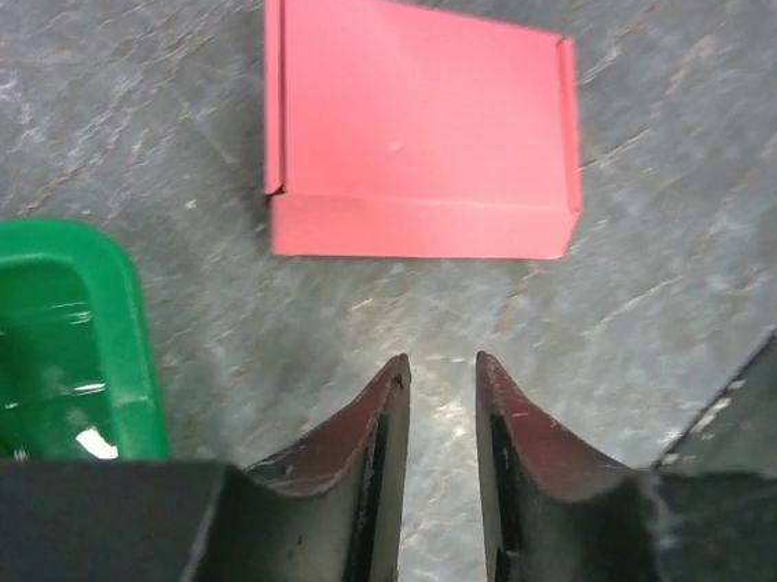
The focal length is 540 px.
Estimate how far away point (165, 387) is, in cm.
19.3
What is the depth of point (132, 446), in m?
0.134
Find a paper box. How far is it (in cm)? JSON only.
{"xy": [422, 125], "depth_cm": 20.9}
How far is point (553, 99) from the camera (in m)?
0.232
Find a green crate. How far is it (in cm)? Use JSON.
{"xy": [77, 377], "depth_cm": 18.2}
